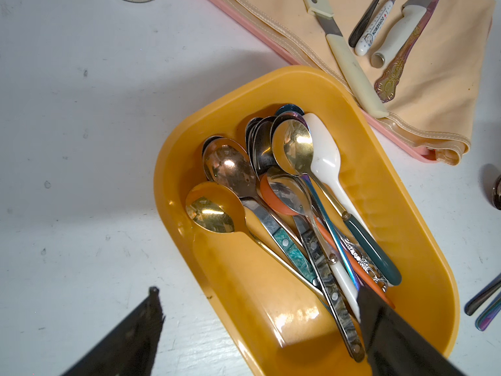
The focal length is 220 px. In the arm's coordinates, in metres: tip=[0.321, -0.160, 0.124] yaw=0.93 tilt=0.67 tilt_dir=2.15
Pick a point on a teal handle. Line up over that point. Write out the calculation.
Teal handle: pixel (381, 260)
Going straight down, the gripper lands at: (227, 255)
Offset right in the image ≈ 0.147 m
Offset up in the image ≈ -0.008 m
Image right, in the arm's axes = (cos(yaw), sin(yaw)) = (cos(0.93), sin(0.93)) = (0.598, 0.802)
Image up, in the arm's axes = (-sin(yaw), cos(yaw)) = (-0.802, 0.598)
Move = offset right × image right + offset up × image up = 0.147 × (0.598, 0.802) + (-0.008) × (-0.802, 0.598) = (0.094, 0.113) m
Goal = tip + move = (0.321, -0.160) + (0.094, 0.113) = (0.415, -0.047) m
Length of the move = √(0.094² + 0.113²) = 0.147 m
Lined up before the move (within 0.02 m)? 0.147 ≥ 0.02, so no
